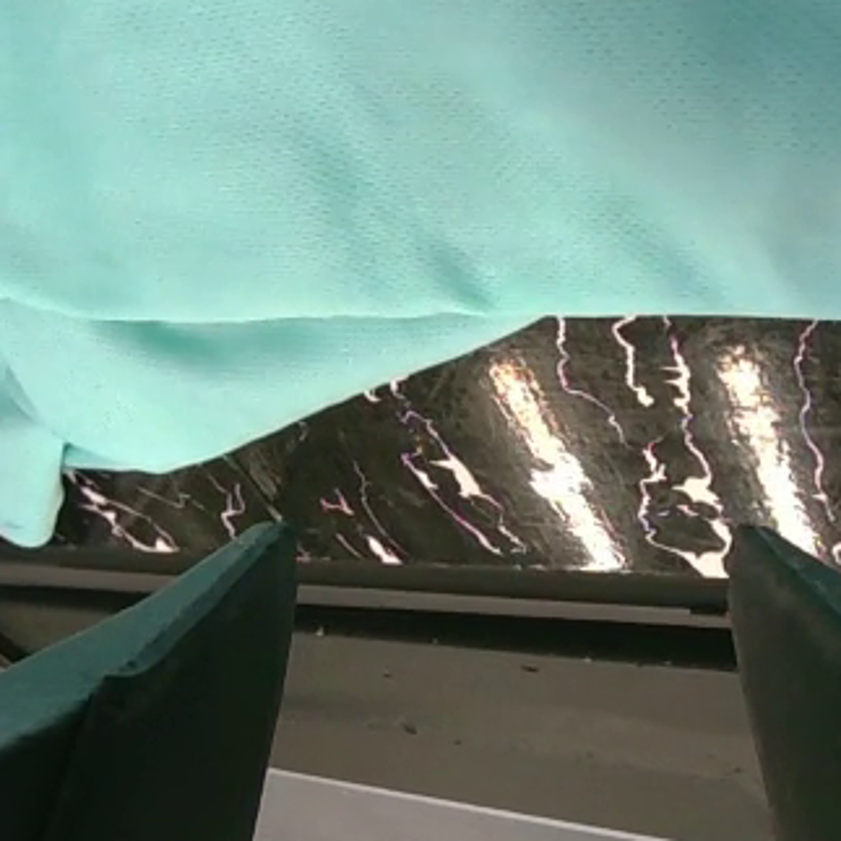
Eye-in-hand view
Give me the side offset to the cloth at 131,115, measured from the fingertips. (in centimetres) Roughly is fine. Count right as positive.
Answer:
-7
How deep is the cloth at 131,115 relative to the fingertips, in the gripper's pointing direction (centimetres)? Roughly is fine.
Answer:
8
